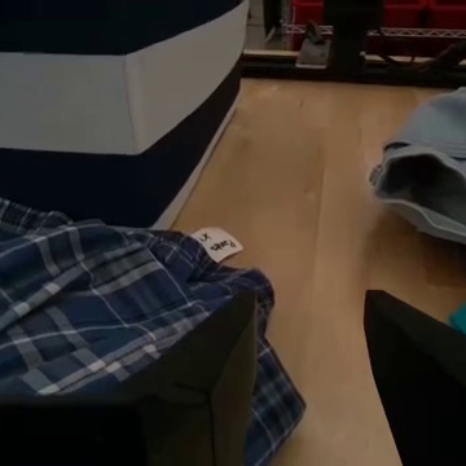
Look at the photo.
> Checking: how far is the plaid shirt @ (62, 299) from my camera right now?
That's 18.7 centimeters.
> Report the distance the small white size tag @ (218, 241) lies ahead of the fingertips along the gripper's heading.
Roughly 22.3 centimeters ahead of the tips.
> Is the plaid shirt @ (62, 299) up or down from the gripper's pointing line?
To aim directly at the plaid shirt @ (62, 299), the end effector must shift, in its own frame, down.
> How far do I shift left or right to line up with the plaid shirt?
Looks like 10.5 centimeters to the left.
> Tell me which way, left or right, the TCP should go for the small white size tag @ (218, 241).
Confirmed: left.
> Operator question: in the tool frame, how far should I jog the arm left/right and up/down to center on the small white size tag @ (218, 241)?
Move 5.7 centimeters to the left and 6.4 centimeters down.
